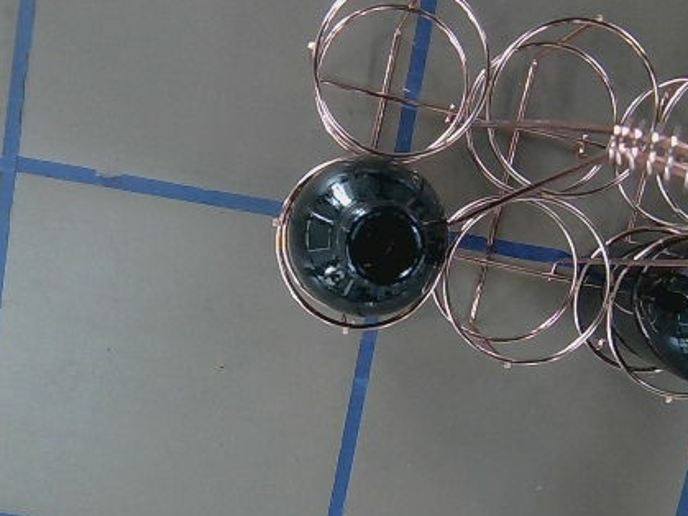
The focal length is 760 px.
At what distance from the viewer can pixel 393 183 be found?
0.33m

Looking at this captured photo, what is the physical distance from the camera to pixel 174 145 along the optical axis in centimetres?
48.9

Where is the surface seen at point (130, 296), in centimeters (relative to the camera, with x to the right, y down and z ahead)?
(-13.9, 2.5, 49.8)

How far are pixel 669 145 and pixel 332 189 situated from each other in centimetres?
17.5

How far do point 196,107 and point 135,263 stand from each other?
0.352ft

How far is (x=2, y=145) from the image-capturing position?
0.49m

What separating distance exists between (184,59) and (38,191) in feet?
0.41

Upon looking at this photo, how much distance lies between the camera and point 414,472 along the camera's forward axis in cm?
50.8

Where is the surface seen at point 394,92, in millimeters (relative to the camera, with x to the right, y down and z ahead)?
(32, -104, 486)

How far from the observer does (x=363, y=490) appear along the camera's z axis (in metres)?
0.51

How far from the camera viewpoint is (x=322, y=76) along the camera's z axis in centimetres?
48.5

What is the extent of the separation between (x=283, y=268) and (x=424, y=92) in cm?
14.3

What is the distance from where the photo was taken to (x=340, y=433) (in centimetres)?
50.6

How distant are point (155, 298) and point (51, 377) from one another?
0.09 metres

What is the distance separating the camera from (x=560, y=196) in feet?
1.60

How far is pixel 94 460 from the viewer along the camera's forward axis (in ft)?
1.67

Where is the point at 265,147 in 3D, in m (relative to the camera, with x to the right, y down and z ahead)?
(-0.050, -0.070, 0.489)

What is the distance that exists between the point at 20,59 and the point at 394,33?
23.3 cm
